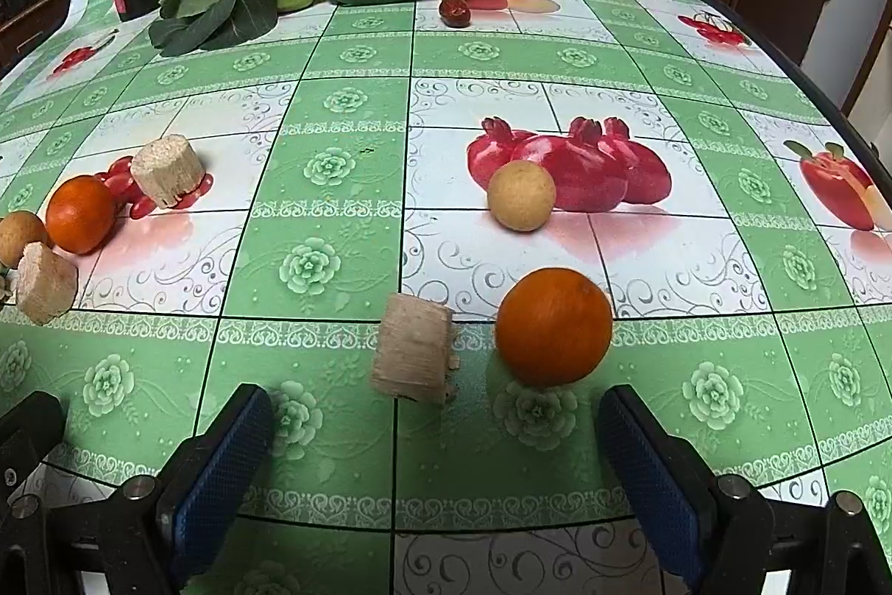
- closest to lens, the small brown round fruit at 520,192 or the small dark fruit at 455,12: small brown round fruit
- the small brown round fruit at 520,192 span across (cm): 2.2
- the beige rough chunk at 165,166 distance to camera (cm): 15.4
